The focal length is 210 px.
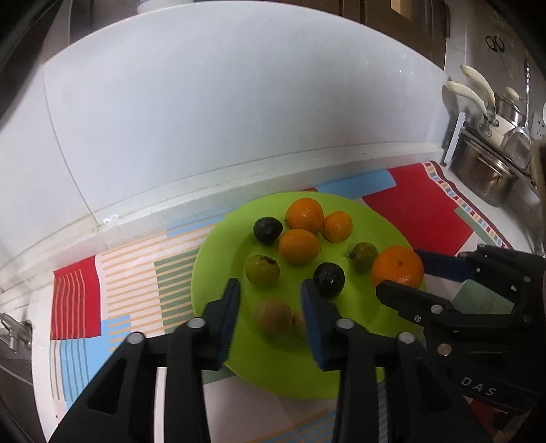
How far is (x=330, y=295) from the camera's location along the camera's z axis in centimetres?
16.2

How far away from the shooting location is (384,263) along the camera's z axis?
0.127m

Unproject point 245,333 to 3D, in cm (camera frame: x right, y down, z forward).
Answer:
(-1.9, 7.7, 14.4)

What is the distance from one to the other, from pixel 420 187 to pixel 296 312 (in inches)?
12.66

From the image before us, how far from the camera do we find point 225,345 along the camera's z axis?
77 millimetres

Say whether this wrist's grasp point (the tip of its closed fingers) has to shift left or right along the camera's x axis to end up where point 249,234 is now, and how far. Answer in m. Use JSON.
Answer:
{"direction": "left", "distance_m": 0.021}

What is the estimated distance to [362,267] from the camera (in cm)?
18.0

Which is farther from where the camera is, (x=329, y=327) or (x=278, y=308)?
(x=278, y=308)

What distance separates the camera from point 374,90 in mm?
216

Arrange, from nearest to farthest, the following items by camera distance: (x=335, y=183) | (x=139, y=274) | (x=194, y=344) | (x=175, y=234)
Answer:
1. (x=194, y=344)
2. (x=139, y=274)
3. (x=175, y=234)
4. (x=335, y=183)

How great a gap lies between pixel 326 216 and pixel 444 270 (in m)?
0.142

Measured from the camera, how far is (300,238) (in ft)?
0.600

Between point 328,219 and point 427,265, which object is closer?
point 427,265

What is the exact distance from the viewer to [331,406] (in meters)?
0.110

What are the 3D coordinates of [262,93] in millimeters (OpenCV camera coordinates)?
(-8, -138, 177)

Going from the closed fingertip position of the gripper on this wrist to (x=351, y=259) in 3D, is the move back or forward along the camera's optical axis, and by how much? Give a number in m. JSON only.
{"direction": "forward", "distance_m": 0.053}

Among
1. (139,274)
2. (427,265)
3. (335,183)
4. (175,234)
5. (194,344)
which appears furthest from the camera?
(335,183)

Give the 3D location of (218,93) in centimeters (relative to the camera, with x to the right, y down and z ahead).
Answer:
(-4.9, -12.9, 16.1)

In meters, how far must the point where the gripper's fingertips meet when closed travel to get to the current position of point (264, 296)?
0.048

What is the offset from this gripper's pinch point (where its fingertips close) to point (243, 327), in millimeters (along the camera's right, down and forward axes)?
(-21, 39, 17)

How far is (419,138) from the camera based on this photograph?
327 millimetres

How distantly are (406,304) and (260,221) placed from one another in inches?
5.85

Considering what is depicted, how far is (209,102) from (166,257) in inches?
6.38

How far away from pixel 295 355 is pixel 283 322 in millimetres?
28

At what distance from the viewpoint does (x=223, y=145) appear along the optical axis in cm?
20.1

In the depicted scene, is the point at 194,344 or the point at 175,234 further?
the point at 175,234

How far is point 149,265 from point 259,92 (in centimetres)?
21.1
